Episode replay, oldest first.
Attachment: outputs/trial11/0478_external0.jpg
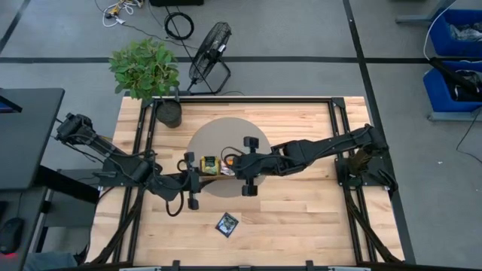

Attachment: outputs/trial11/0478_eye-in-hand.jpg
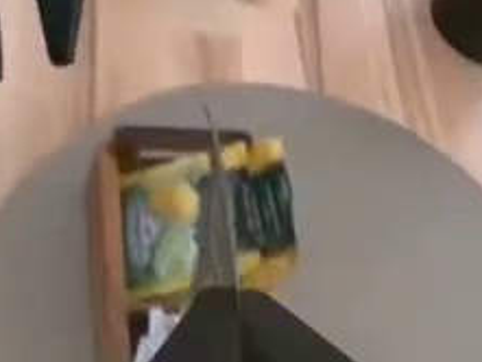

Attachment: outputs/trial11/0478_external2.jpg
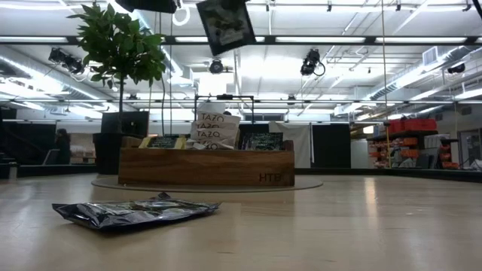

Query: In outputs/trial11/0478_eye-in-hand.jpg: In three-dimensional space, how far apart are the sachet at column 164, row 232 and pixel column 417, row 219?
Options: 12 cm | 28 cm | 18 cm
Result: 18 cm
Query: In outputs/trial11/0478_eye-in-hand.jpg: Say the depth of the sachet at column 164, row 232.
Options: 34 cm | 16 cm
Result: 34 cm
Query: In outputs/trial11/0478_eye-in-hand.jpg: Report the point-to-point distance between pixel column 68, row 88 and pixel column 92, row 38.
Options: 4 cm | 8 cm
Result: 4 cm
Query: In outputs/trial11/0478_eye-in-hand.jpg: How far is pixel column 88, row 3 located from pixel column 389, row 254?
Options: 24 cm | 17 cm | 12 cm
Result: 24 cm
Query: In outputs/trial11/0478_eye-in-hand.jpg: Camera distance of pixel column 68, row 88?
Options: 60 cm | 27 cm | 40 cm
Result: 40 cm
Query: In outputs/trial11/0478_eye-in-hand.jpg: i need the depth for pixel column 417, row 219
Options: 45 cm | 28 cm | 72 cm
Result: 45 cm
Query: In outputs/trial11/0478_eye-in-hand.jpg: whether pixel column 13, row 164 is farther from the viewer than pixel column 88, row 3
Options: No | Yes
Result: No
